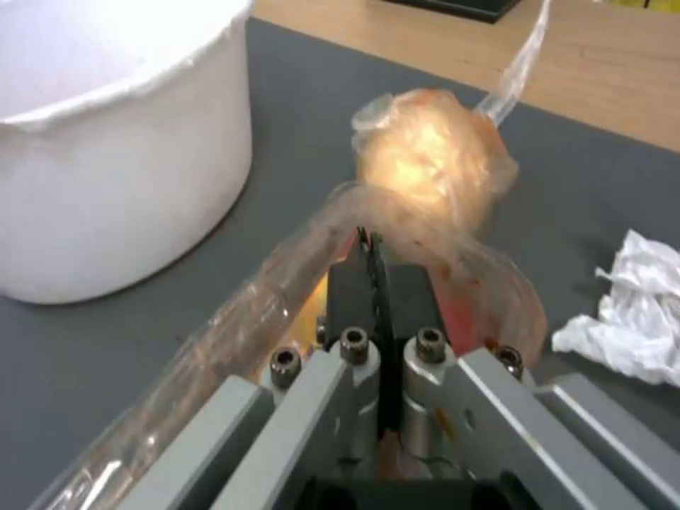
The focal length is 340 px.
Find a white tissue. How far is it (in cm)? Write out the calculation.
Location: (634, 337)
Edges: (613, 369), (656, 242)
Apparent size = √((656 - 613)² + (369 - 242)²) = 134 px
Real size ≈ 5.6 cm
Depth = focal length × real size / apparent size = 340 × 5.6 / 134 = 14.2 cm
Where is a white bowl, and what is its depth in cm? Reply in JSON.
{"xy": [126, 147], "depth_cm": 16.6}
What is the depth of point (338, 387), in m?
0.076
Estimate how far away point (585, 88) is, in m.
0.313
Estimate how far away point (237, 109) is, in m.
0.225
